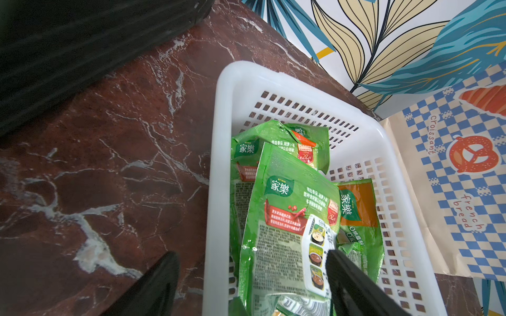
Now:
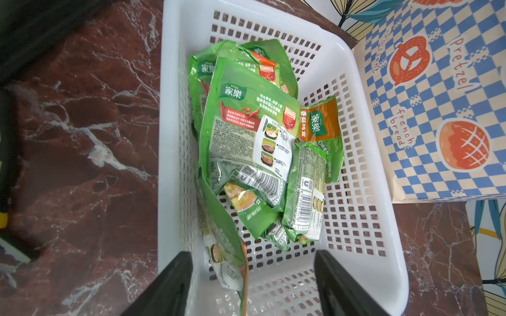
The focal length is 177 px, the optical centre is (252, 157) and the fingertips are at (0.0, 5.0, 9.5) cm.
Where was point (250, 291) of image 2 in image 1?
out of view
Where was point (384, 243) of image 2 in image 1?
out of view
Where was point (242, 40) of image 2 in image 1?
[283, 117]
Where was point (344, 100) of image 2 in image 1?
[380, 185]
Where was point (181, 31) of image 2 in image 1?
[232, 112]
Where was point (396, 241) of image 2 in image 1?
out of view
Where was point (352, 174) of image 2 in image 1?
[393, 269]
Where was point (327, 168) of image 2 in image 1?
[362, 262]
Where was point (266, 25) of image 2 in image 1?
[312, 107]
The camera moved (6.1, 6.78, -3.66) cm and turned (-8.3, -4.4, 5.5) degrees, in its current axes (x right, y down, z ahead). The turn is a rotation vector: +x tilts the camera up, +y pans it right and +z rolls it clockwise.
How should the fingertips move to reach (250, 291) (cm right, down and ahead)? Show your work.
In image 1: out of view, so can't triangulate
Estimated depth ≈ 22.2 cm
Right of the camera ≈ -0.2 cm
Down from the camera ≈ 15.7 cm
Offset = (right, down, depth) − fingertips = (-0.2, 15.7, 22.2) − (0.0, 5.0, 9.5) = (-0.2, 10.7, 12.7) cm
Between the fingers? no
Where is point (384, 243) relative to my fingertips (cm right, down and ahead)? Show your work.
In image 1: out of view, so can't triangulate
Estimated depth ≈ 22.3 cm
Right of the camera ≈ 16.7 cm
Down from the camera ≈ 10.1 cm
Offset = (right, down, depth) − fingertips = (16.7, 10.1, 22.3) − (0.0, 5.0, 9.5) = (16.7, 5.1, 12.8) cm
Between the fingers? no
